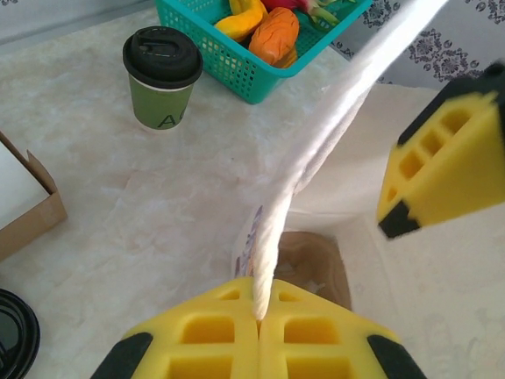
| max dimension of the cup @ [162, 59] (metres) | 0.121 |
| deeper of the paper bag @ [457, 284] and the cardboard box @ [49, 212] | cardboard box |
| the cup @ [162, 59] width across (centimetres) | 8.3 |
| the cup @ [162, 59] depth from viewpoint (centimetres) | 37.1 |
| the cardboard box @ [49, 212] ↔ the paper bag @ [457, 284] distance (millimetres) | 364 |
